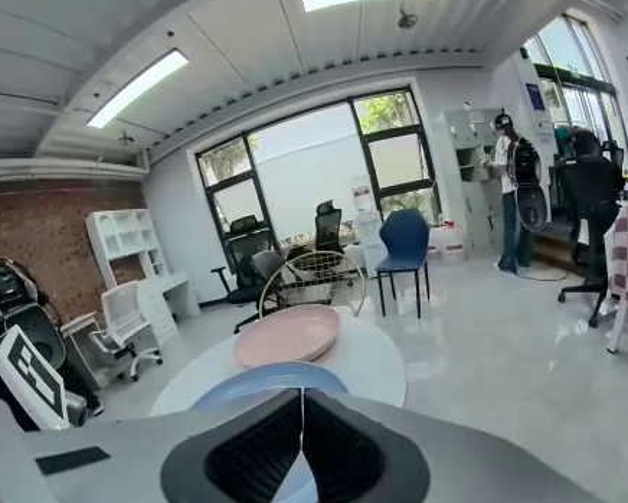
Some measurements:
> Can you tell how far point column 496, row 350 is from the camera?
99 cm
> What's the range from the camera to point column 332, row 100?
292 cm
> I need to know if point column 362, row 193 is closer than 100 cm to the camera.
Nope
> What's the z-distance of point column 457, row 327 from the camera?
132 cm
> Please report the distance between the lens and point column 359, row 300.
220 cm
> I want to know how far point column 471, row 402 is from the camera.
75 cm
